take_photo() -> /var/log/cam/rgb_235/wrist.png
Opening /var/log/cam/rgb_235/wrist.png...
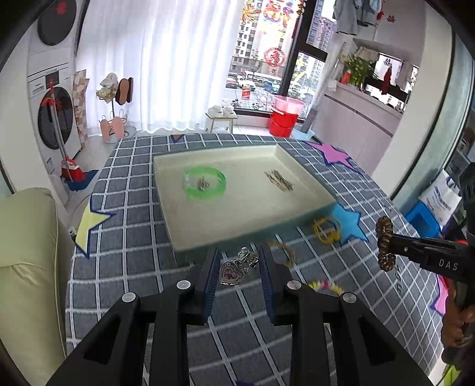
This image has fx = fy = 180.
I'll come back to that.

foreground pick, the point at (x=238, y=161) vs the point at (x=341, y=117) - The point at (x=238, y=161)
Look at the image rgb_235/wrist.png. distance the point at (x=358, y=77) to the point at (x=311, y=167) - 2.14 m
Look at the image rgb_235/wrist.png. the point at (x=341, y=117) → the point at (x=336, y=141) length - 0.29 m
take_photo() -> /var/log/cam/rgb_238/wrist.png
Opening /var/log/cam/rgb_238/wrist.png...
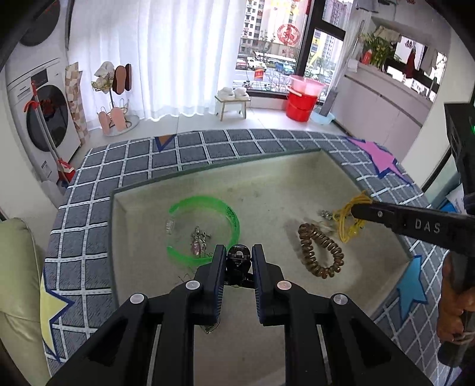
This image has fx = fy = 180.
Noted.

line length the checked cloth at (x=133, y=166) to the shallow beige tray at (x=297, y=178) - 0.24 m
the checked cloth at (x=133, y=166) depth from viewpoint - 0.23 m
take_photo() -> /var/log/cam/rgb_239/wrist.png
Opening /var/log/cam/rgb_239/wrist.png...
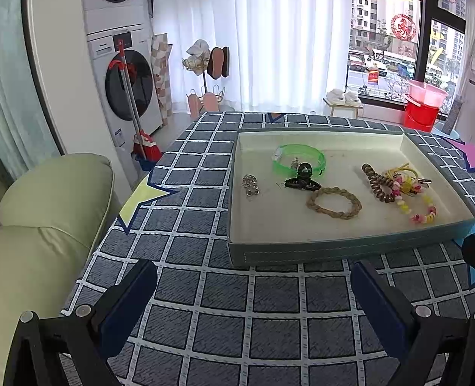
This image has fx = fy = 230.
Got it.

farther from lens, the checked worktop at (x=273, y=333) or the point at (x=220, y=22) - The point at (x=220, y=22)
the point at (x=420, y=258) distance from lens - 0.18 m
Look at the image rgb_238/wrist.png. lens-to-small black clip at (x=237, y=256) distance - 0.12 m
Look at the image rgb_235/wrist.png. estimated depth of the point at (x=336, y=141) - 1.77 m
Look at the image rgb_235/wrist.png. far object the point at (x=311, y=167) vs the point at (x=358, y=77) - The point at (x=358, y=77)
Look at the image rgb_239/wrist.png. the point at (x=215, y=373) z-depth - 0.13 m
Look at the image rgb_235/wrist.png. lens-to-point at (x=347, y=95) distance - 1.47 m
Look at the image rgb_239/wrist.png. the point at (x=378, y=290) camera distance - 0.07 m
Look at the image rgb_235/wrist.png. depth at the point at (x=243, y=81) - 1.69 m
